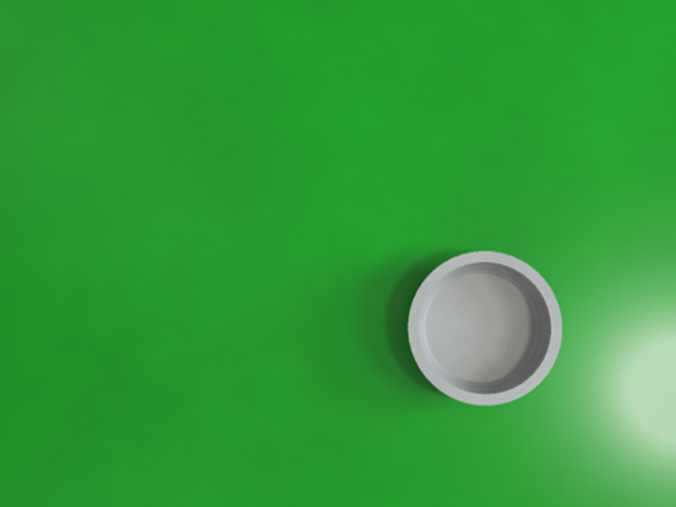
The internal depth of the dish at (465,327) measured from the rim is 14 mm.
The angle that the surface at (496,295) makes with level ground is 0 degrees.
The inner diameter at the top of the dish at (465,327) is 47 mm.
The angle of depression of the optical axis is 86 degrees.
